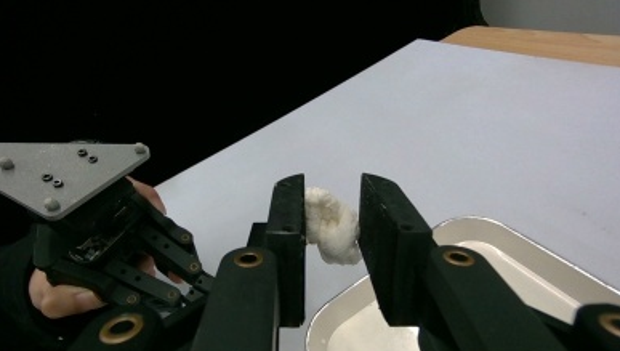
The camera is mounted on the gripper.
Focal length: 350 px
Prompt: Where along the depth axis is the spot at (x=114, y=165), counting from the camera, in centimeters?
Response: 18.4 cm

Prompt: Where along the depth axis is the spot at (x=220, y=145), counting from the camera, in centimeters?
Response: 108.4 cm

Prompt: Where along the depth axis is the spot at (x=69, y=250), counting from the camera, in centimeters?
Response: 20.4 cm

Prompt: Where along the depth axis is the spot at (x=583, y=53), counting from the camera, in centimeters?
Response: 41.2 cm

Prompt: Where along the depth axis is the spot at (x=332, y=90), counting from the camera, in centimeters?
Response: 54.7 cm

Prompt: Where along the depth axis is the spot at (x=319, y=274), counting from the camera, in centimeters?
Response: 27.6 cm

